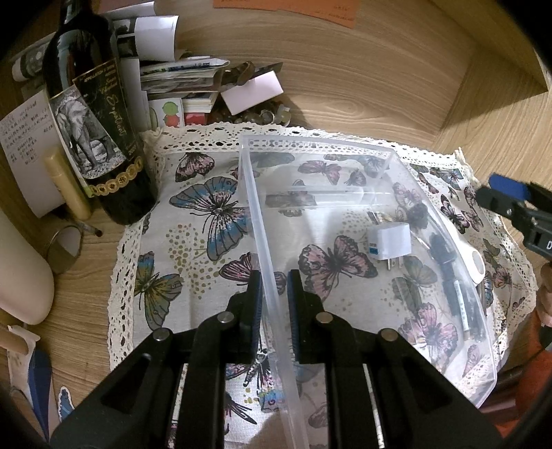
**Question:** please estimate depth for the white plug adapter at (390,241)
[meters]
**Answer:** approx. 0.171 meters

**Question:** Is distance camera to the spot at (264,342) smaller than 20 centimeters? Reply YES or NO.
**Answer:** YES

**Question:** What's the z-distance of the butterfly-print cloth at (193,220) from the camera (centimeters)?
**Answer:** approx. 19.4 centimeters

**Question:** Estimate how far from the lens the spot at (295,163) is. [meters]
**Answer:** approx. 0.187 meters

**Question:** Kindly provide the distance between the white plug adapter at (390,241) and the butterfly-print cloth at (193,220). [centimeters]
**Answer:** approx. 18.5 centimeters

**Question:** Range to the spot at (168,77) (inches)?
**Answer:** approx. 5.7 inches

